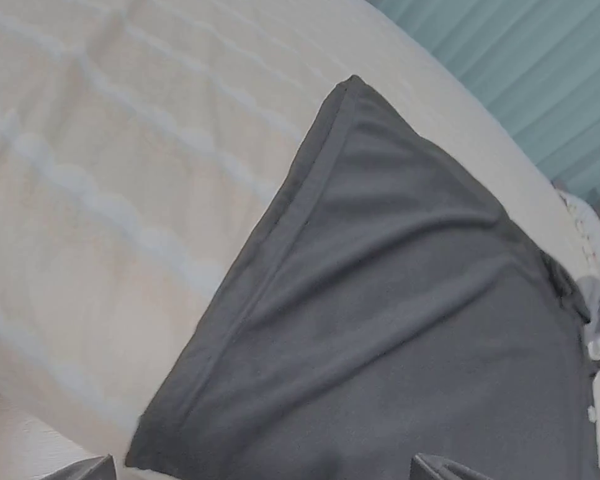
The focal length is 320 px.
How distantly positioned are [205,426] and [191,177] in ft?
0.43

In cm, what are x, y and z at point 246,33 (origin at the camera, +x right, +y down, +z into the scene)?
(-5.3, -22.8, 32.9)

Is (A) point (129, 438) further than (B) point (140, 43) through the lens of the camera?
No

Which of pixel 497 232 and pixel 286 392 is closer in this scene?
pixel 286 392

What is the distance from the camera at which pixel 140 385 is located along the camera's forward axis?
0.12 meters

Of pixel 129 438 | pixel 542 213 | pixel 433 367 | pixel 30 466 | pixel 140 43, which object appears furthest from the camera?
pixel 542 213

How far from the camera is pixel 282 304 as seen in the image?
15.8 cm

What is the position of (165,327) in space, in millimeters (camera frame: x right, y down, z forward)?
(-58, 37, 128)

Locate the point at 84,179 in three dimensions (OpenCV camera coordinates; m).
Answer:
(-0.105, -0.034, 0.141)

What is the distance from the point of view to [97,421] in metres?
0.11

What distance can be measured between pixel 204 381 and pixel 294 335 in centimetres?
5.1

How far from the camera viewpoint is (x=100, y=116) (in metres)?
0.17

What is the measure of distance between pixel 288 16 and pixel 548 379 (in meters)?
0.59

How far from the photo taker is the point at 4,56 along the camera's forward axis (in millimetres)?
151

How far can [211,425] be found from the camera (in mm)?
114

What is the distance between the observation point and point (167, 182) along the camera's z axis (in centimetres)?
16.8

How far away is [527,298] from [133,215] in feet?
1.46

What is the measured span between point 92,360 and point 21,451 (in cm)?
43.7

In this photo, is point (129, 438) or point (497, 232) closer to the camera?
point (129, 438)

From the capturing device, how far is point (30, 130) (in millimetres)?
136

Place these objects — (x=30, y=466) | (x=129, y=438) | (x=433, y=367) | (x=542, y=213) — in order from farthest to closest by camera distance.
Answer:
(x=542, y=213)
(x=30, y=466)
(x=433, y=367)
(x=129, y=438)

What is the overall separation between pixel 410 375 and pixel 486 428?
9.5 cm

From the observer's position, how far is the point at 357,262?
206 mm
